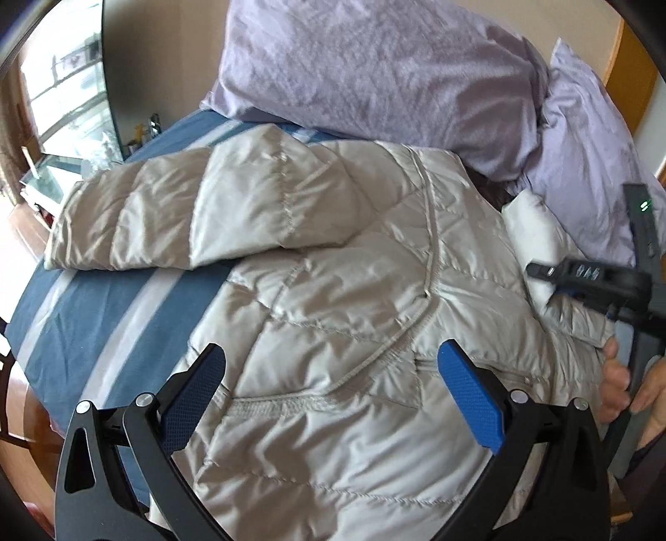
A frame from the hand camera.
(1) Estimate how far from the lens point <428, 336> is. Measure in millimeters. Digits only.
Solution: 170
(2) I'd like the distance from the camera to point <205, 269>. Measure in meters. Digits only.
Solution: 0.204
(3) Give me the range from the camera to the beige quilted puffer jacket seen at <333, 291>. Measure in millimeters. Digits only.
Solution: 189
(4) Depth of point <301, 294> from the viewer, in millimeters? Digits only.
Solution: 183
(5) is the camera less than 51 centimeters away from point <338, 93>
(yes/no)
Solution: yes
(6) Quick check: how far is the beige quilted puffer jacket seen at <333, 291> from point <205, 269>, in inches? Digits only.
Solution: 4.4
